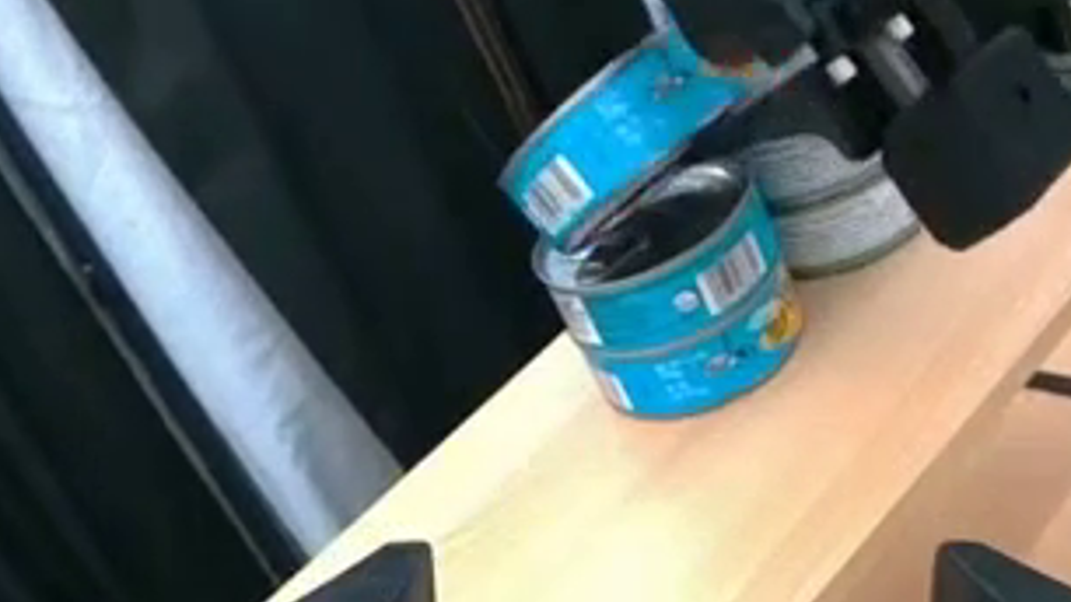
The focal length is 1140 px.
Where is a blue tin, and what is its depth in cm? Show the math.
Position in the image: (684, 257)
Edges: (565, 319), (765, 211)
Apparent size = √((765 − 565)² + (319 − 211)²) = 227 px
Real size ≈ 7.9 cm
Depth = focal length × real size ÷ apparent size = 1140 × 7.9 ÷ 227 = 39.7 cm
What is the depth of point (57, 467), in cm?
121.7
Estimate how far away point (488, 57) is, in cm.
157.1
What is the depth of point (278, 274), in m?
1.242
